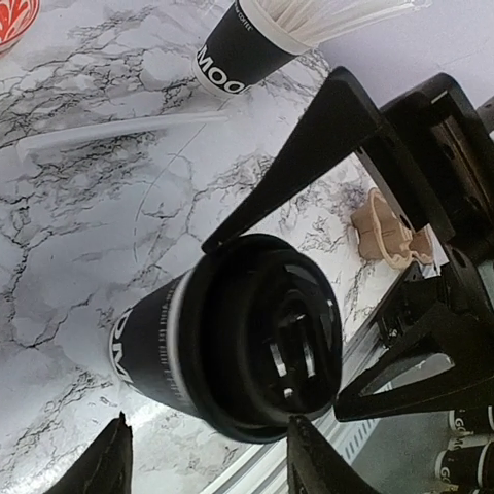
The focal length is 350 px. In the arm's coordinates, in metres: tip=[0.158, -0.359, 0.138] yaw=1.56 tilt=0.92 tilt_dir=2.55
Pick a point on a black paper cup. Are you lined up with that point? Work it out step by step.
Black paper cup: at (246, 46)
Where the gripper would land if lowered straight down: (87, 393)
Error right in the picture ≈ 0.087 m
Error up in the picture ≈ 0.276 m
Picture right, in the arm's axes = (cos(yaw), sin(yaw)) = (cos(1.56), sin(1.56)) = (0.011, 1.000)
Picture up, in the arm's axes = (-sin(yaw), cos(yaw)) = (-1.000, 0.011)
Move = error right * picture right + error up * picture up = 0.087 * (0.011, 1.000) + 0.276 * (-1.000, 0.011) = (-0.275, 0.090) m
Goal = tip + move = (0.158, -0.359) + (-0.275, 0.090) = (-0.117, -0.269) m
Distance to move = sqrt((-0.275)^2 + 0.090^2) = 0.289 m
Lined up (within 0.02 m)? 0.289 >= 0.02, so no
